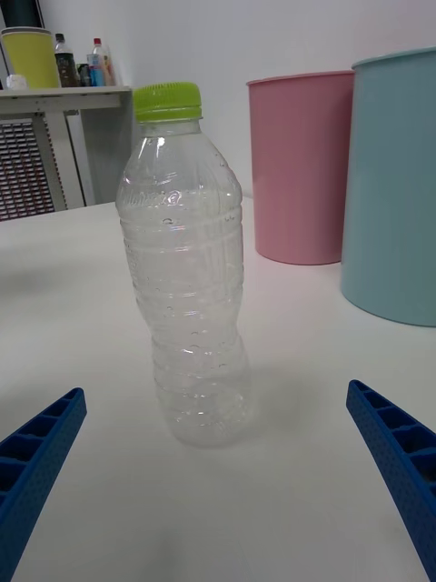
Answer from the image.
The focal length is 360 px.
Work out how far the bottle at <179, 213> is from the pink bin at <300, 140>. Answer in m. Answer in JSON.
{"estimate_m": 0.306}
Planning a pinch grasp: is the bottle at <179, 213> narrower than the 0.03 m finger gap? Answer in JSON.
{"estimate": false}
Which is closer to where the photo was taken from, the blue bin at <390, 229> or the pink bin at <300, 140>? Answer in JSON.
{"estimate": "blue bin"}
